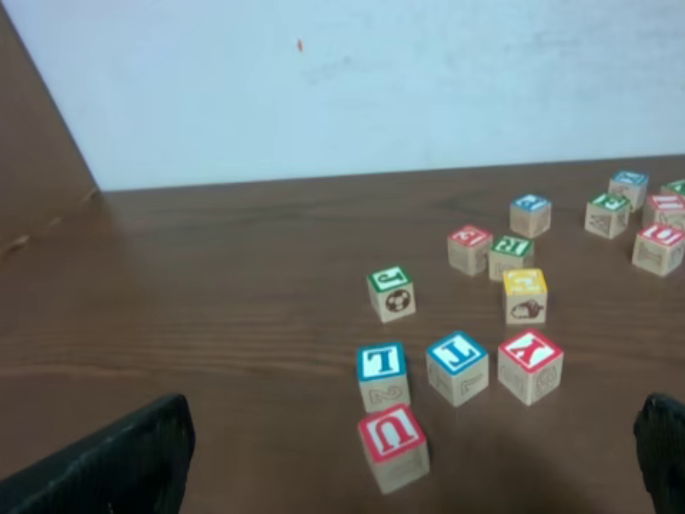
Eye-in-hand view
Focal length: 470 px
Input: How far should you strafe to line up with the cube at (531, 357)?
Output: Roughly 3.0 inches right for the cube at (531, 357).
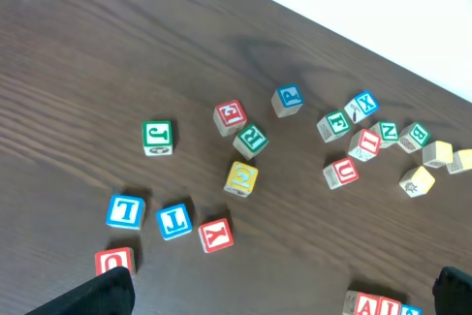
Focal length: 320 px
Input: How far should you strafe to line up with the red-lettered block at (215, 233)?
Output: Roughly 2.7 inches left for the red-lettered block at (215, 233).
